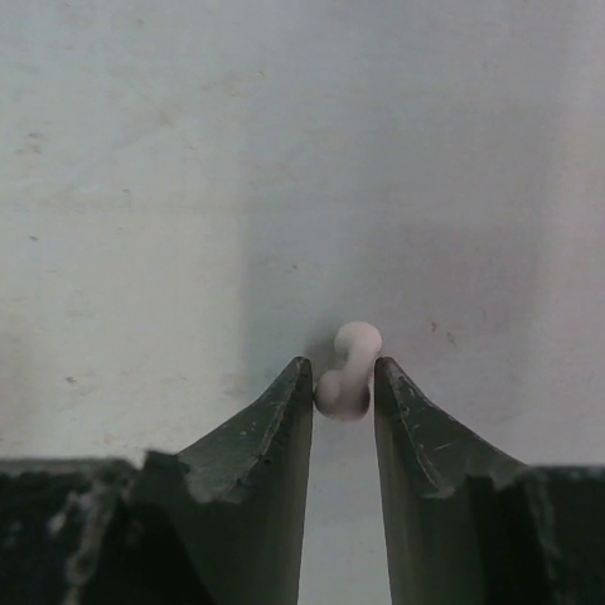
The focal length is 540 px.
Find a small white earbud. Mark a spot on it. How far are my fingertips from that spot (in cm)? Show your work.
Where the fingertips would meet: pixel (339, 368), depth ≈ 14.9 cm
Small white earbud: pixel (343, 390), depth ≈ 14.2 cm
Forward = object depth − fingertip depth = 14.2 − 14.9 = -0.7 cm
Right of the fingertips ≈ 0.1 cm
Down from the fingertips ≈ 0.5 cm
Straight-line distance = √(forward² + right² + down²) = √((-0.7)² + 0.1² + 0.5²) = 0.9 cm
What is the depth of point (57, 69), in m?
0.109
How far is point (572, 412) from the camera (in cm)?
21.1
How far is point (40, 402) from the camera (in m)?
0.124
